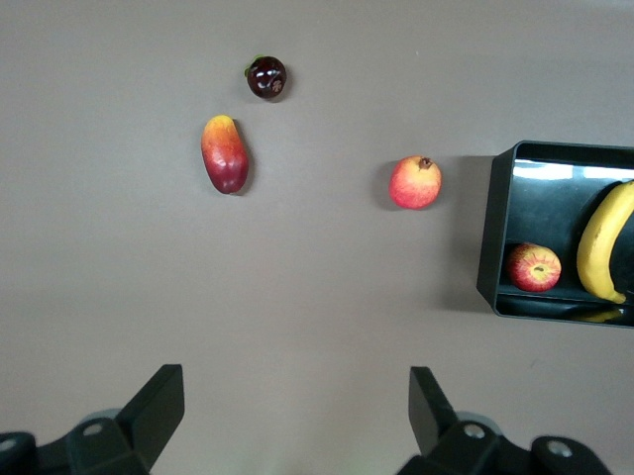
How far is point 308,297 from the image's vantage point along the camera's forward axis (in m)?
0.66

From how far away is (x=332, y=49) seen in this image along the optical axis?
600mm

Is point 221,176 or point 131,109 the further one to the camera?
point 131,109

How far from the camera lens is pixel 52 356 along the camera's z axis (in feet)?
2.31

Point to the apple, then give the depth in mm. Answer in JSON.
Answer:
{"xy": [535, 267], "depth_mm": 555}

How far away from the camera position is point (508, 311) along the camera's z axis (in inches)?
22.90

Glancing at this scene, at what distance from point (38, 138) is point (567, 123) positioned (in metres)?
0.87

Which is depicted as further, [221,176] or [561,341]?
[561,341]

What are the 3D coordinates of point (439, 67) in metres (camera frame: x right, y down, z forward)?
(0.185, -0.270, 0.591)

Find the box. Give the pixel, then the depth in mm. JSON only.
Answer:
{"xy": [492, 228], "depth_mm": 571}

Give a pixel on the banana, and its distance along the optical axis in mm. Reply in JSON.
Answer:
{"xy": [602, 243], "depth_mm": 568}

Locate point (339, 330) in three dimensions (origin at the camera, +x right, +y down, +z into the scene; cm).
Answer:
(3.3, 15.1, 65.8)

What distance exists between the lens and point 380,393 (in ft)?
2.19

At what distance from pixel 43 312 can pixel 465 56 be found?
2.774ft

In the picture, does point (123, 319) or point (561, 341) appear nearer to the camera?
point (561, 341)

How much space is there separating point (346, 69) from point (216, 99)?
0.21 meters

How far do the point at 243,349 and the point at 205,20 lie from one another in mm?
552

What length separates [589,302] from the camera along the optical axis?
2.035 ft

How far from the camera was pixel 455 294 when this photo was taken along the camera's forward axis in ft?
2.08

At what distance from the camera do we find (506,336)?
0.64 m
